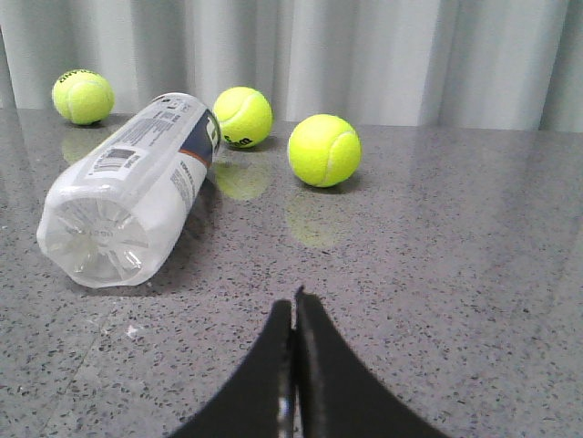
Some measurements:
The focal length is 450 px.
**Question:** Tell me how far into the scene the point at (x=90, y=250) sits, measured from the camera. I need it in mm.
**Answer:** 246 mm

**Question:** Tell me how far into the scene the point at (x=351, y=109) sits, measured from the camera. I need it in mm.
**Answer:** 666 mm

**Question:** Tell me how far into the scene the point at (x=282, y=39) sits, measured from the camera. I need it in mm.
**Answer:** 625 mm

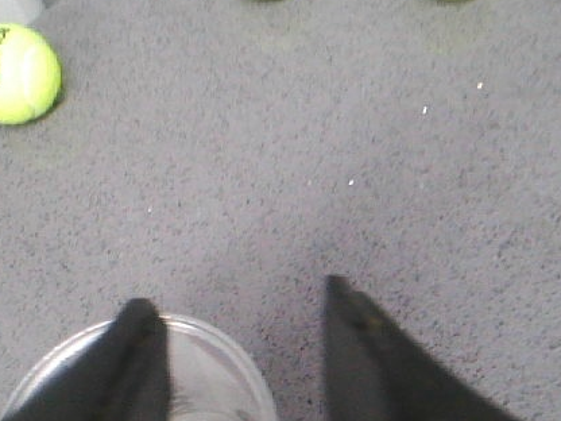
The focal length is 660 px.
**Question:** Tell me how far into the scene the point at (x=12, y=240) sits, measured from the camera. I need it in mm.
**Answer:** 441 mm

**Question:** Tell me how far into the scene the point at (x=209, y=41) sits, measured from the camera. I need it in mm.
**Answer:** 503 mm

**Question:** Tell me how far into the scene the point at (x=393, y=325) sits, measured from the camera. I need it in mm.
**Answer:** 103 mm

